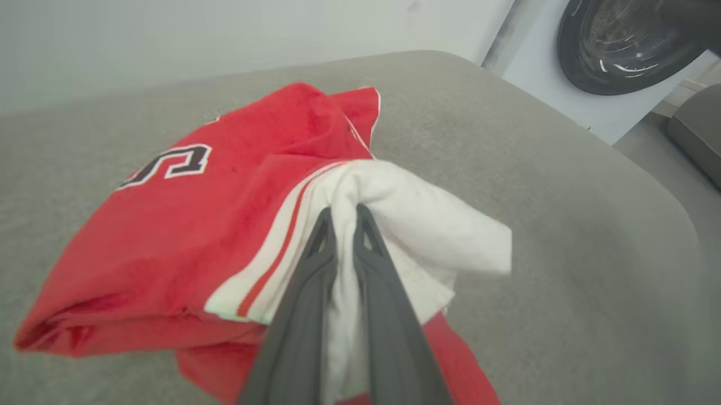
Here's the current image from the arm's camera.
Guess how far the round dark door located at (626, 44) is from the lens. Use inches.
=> 29.8
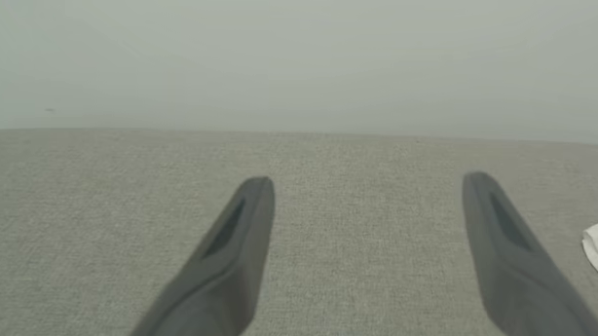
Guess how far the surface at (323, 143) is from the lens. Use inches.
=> 16.9
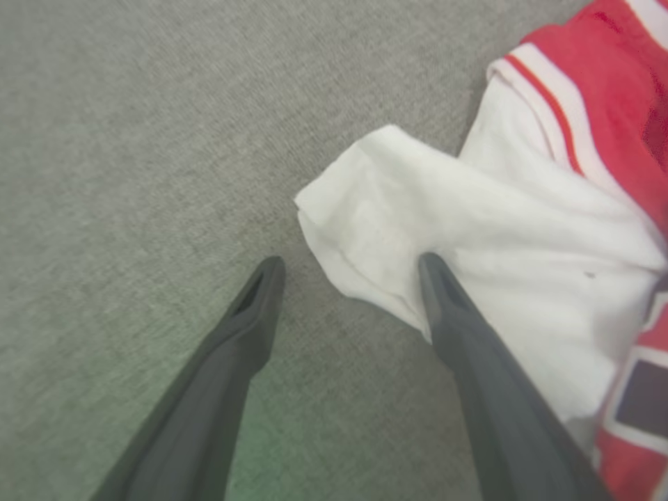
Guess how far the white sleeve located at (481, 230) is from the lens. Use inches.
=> 3.8
